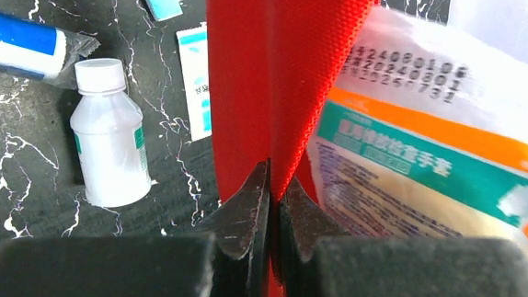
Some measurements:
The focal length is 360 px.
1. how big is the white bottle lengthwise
about 4.1 inches
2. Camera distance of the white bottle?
about 9.2 inches
